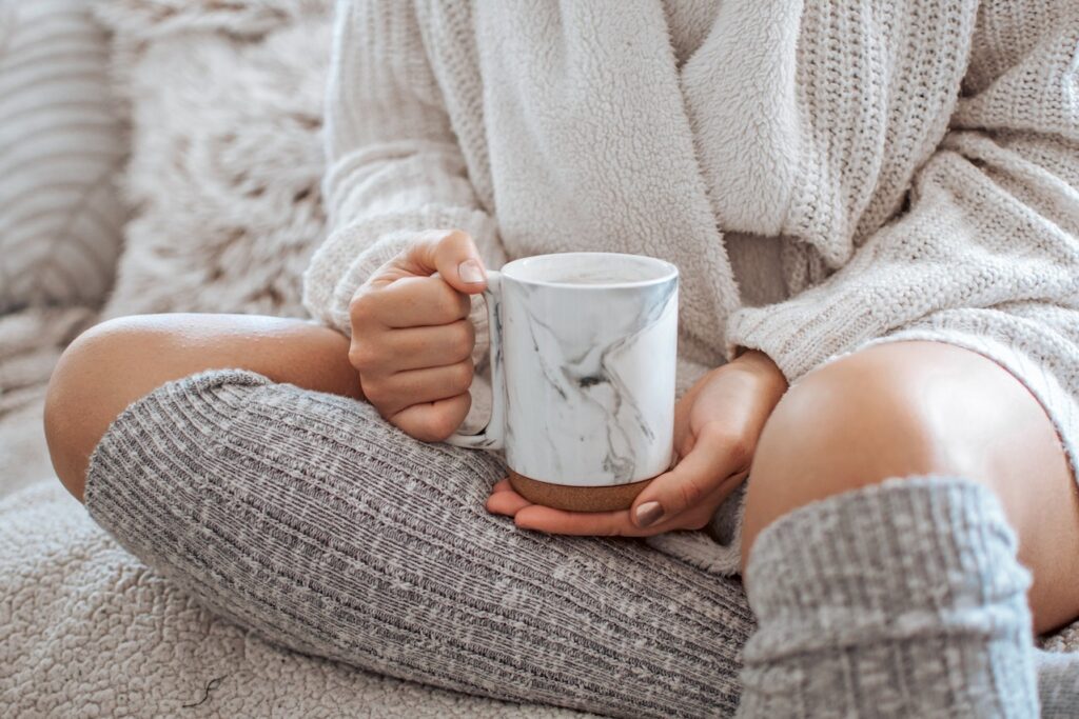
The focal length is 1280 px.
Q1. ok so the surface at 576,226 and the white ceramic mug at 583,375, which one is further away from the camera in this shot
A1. The surface at 576,226.

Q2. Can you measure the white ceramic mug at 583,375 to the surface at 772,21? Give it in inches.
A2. 9 in.

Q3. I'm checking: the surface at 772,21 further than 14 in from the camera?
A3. Yes.

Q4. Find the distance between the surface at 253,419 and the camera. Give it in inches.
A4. 26 in.

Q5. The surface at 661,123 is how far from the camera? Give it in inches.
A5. 28 in.

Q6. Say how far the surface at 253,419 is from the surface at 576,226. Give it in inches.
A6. 9 in.

